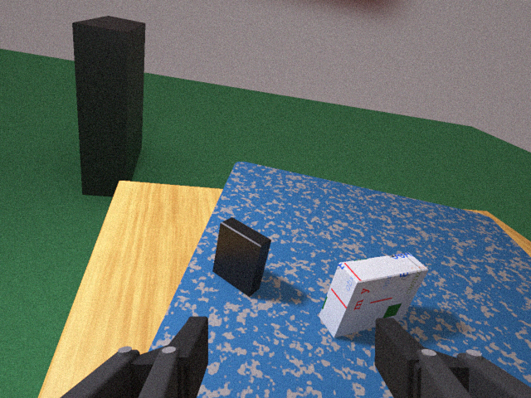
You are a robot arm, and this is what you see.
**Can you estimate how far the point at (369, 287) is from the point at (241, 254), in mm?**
96 mm

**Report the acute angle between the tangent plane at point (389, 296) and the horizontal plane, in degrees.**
90 degrees

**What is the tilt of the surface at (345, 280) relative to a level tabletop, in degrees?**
90 degrees

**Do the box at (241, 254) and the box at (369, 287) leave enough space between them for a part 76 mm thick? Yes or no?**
no

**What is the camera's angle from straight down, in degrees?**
63 degrees

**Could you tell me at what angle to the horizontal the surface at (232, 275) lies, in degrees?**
90 degrees

